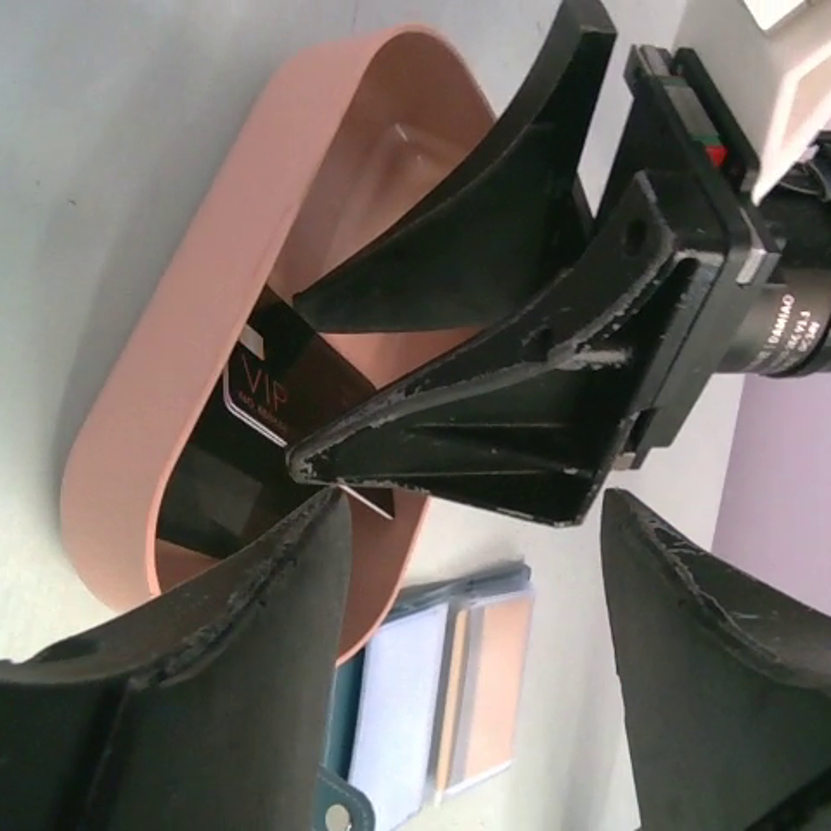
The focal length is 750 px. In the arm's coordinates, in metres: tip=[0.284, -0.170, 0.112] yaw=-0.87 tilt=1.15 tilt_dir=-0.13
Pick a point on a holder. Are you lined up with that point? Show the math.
Holder: at (411, 710)
Going straight down, the gripper lands at: (142, 442)
Error right in the image ≈ 0.106 m
Error up in the image ≈ -0.140 m
Image right, in the arm's axes = (cos(yaw), sin(yaw)) = (cos(-0.87), sin(-0.87)) = (0.645, -0.764)
Image up, in the arm's axes = (-sin(yaw), cos(yaw)) = (0.764, 0.645)
Move = error right * image right + error up * image up = 0.106 * (0.645, -0.764) + (-0.140) * (0.764, 0.645) = (-0.039, -0.171) m
New position = tip + move = (0.284, -0.170) + (-0.039, -0.171) = (0.245, -0.341) m
Length of the move = sqrt((-0.039)^2 + (-0.171)^2) = 0.175 m
Lined up (within 0.02 m)? 0.175 >= 0.02, so no
